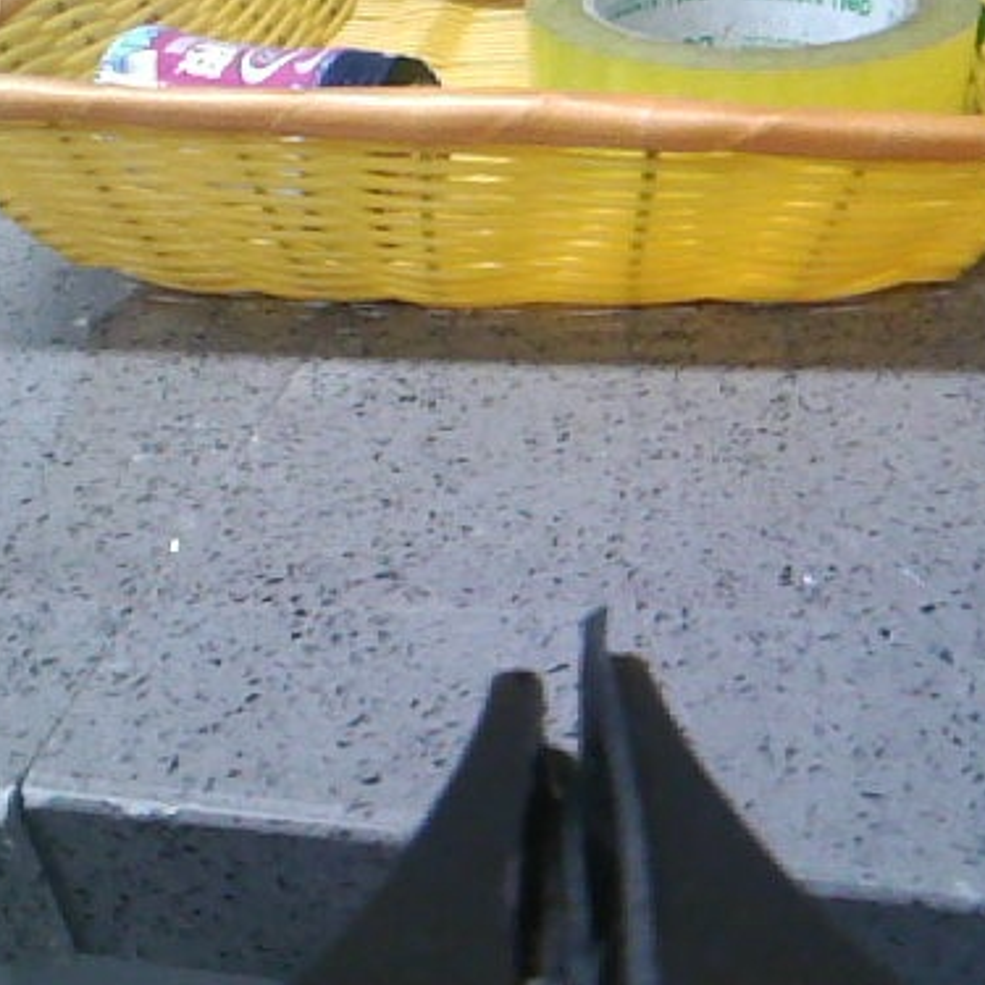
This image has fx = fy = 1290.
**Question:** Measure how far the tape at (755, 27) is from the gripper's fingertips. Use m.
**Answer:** The distance from the fingertips to the tape at (755, 27) is 0.292 metres.

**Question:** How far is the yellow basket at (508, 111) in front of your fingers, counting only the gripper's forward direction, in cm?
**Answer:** The approach-axis offset between the TCP and the yellow basket at (508, 111) is 15.8 centimetres.

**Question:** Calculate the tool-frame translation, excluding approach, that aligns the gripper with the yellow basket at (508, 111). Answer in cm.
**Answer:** To line the gripper up with the yellow basket at (508, 111) in its own frame, it should move 1.2 centimetres to the left and 3.7 centimetres up.

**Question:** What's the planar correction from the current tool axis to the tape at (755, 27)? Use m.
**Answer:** In the gripper frame, pointing the fingers straight at the tape at (755, 27) calls for a shift of 0.053 metres to the right and 0.044 metres up.

